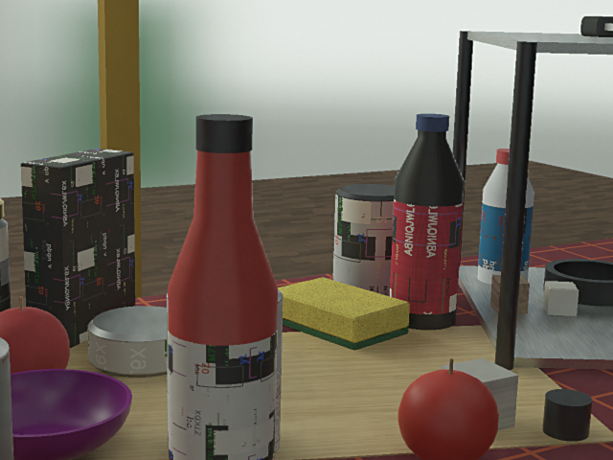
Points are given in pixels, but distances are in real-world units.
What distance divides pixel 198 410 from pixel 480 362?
26.7cm

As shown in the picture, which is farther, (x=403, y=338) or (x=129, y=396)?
(x=403, y=338)

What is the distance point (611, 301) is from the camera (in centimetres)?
98.9

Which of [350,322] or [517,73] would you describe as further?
[350,322]

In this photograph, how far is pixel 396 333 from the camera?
2.969 feet

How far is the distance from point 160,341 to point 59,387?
0.100m

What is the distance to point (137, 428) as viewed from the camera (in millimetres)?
701

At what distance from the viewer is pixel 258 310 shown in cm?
53.5

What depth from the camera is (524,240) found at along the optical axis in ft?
3.434

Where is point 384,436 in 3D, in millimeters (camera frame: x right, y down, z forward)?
(54, 142, 699)

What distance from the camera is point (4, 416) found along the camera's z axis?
47.0cm

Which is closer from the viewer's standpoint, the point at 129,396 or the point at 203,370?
the point at 203,370

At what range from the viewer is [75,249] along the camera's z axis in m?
0.847

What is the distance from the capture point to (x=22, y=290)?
359.3 cm

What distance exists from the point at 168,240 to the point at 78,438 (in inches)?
150.21

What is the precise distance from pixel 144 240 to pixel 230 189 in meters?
3.921

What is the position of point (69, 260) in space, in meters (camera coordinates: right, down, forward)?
(-0.196, 0.025, 0.842)

